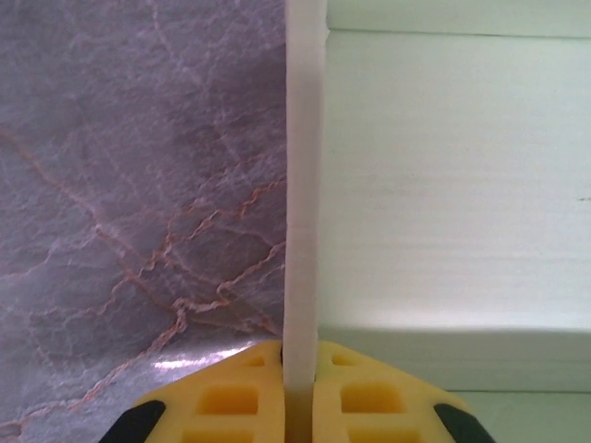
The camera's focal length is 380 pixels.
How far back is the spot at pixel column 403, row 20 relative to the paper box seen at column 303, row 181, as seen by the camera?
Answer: 1.2 inches
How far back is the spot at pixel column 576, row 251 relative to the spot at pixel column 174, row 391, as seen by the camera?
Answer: 1.8 inches
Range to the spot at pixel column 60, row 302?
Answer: 3.8 inches
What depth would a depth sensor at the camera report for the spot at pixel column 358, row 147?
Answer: 3.9 inches
